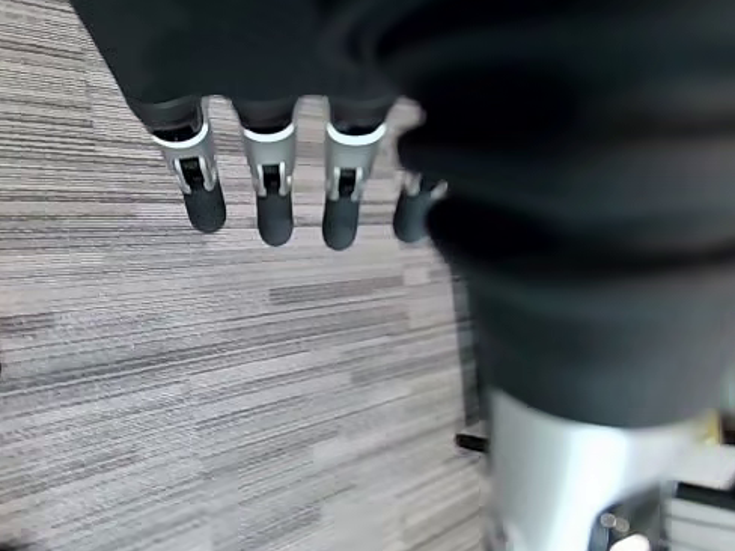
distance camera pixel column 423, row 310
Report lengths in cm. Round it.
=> 99 centimetres or so.
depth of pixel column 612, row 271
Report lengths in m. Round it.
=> 0.05 metres.
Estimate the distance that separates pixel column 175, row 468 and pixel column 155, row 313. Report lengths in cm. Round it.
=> Roughly 22 centimetres.
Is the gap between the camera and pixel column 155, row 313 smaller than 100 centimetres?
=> yep
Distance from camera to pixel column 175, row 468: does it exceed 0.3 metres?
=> yep
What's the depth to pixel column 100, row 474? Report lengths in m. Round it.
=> Its depth is about 0.58 metres.
